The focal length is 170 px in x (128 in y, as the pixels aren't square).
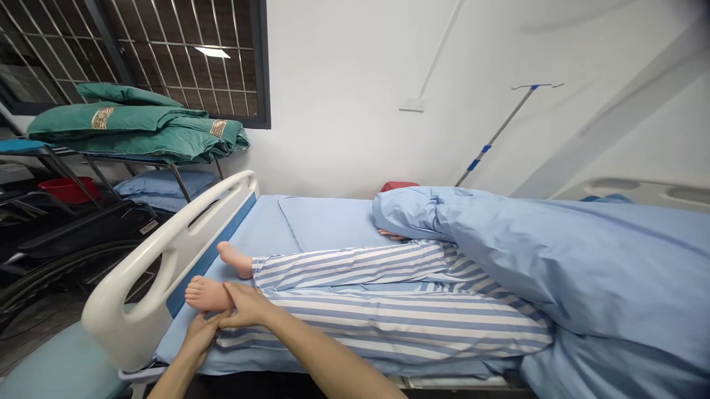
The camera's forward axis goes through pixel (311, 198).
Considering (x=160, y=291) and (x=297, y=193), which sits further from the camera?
(x=297, y=193)

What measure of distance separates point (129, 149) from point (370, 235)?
1.346 meters

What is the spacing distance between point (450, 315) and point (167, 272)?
679mm

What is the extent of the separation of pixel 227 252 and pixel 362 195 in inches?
51.56

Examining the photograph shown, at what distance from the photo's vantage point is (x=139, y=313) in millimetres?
335

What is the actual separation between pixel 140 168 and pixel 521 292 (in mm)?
2435

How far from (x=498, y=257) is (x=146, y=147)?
1430 mm

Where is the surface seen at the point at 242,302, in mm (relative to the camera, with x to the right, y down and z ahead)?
(-143, 285, 356)

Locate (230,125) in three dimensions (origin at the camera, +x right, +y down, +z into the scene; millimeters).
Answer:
(-493, -596, 1060)

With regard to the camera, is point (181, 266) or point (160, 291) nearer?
point (160, 291)

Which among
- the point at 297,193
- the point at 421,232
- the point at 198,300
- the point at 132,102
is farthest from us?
the point at 297,193

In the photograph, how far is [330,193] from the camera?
154.4cm

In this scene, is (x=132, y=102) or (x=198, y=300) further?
(x=132, y=102)

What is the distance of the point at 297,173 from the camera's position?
1441 millimetres

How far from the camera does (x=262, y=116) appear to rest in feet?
4.024

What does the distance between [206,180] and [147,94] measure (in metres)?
0.701

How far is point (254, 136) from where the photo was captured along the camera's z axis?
51.90 inches

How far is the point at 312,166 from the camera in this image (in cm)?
139.6

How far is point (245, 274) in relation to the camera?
527mm

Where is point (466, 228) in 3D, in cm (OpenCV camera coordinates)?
(44.7, 11.4, 49.3)

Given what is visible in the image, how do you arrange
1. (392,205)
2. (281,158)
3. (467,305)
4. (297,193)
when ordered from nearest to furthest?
1. (467,305)
2. (392,205)
3. (281,158)
4. (297,193)

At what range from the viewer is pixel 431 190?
2.368 ft

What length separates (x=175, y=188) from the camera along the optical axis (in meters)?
1.207
